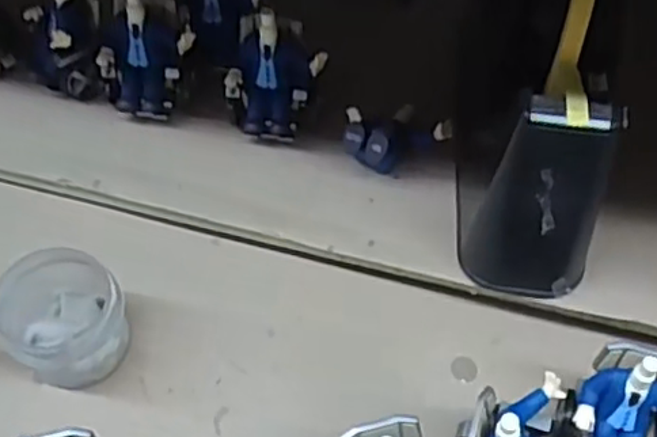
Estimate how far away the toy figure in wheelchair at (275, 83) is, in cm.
40.8
